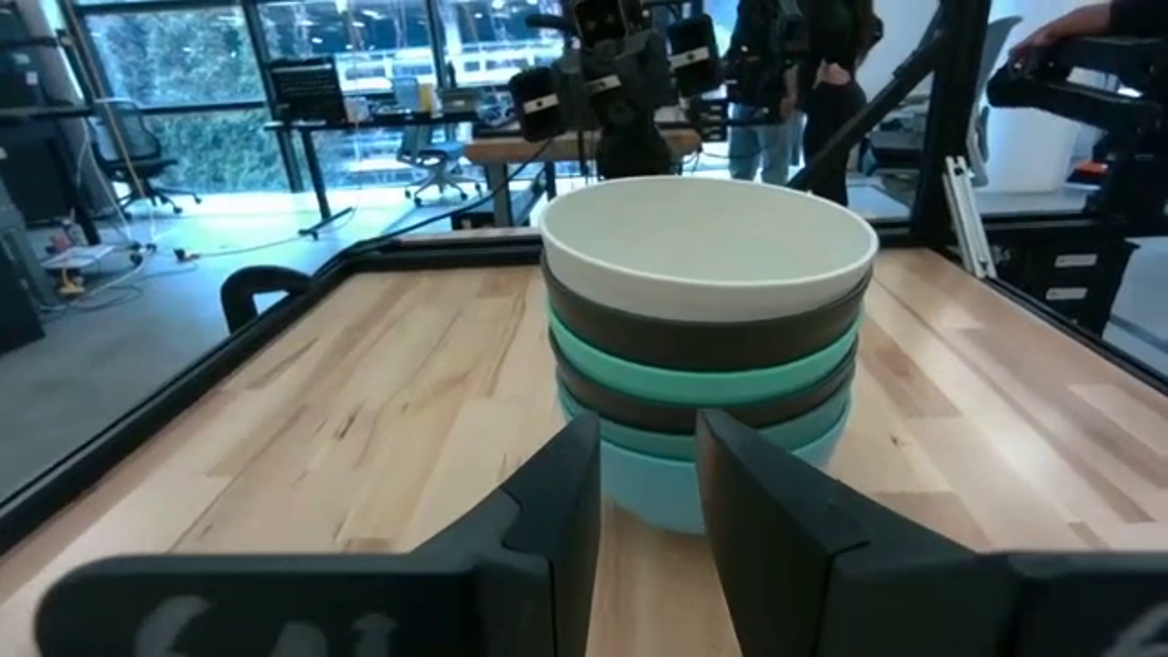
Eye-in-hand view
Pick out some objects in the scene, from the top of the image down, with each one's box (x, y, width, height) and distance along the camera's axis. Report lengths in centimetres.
computer monitor: [266, 58, 81, 64]; 439.2 cm
black office chair: [89, 99, 114, 115]; 444.5 cm
black standing desk: [265, 111, 213, 128]; 458.5 cm
black office chair: [398, 126, 84, 80]; 498.1 cm
white bowl: [540, 175, 338, 146]; 32.5 cm
black drawer cabinet: [998, 239, 141, 95]; 72.3 cm
wooden table: [0, 250, 1168, 407]; 45.7 cm
dark brown bowl: [542, 261, 330, 111]; 22.7 cm
light blue bowl: [549, 312, 311, 95]; 22.9 cm
dark brown bowl: [549, 336, 309, 98]; 24.8 cm
light blue bowl: [557, 385, 293, 77]; 23.7 cm
light blue bowl: [600, 405, 250, 130]; 25.9 cm

